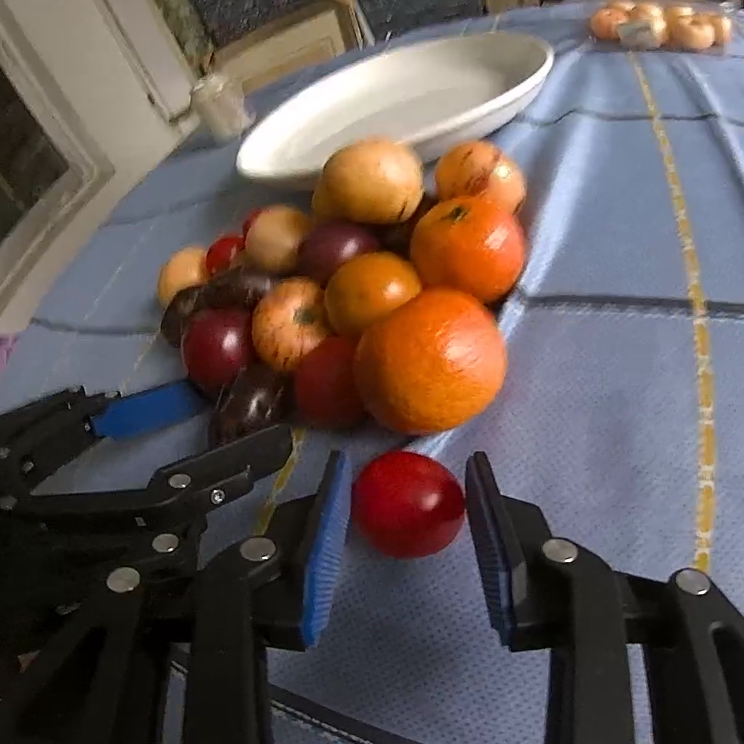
Question: How much distance separates the camera from the white plate near (435,95)? Round it.
Answer: Roughly 13 inches

Question: Width of the small red fruit near (407,502) greater than 0.7 inches?
Answer: Yes

Question: From this vantage point, how far off is the small red fruit near (407,502)? Round it.
Answer: Roughly 4 inches

